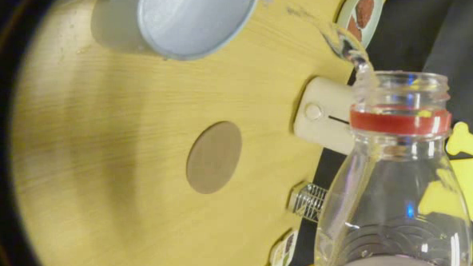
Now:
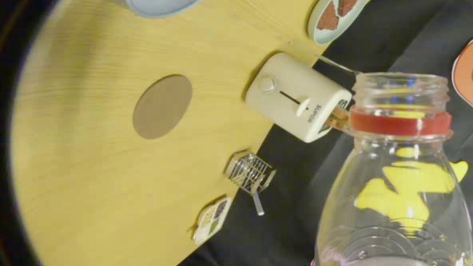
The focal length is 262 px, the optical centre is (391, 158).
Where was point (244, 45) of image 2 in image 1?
[280, 76]
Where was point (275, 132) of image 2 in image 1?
[326, 156]
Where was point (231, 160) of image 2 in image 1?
[291, 194]
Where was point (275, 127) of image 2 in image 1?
[325, 151]
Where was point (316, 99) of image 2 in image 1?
hidden
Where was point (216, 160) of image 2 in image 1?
[277, 197]
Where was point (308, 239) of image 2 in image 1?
hidden
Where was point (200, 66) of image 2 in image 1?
[242, 107]
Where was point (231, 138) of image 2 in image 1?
[287, 173]
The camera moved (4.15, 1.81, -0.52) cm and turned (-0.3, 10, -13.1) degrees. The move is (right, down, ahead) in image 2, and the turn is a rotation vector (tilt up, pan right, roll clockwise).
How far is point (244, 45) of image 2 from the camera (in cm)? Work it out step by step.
Match in image 1: (280, 76)
Lens distortion: too large to triangulate
Estimated depth ~ 32.3 cm
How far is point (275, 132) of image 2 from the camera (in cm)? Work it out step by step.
Match in image 1: (326, 156)
Lens distortion: too large to triangulate
Estimated depth ~ 76.4 cm
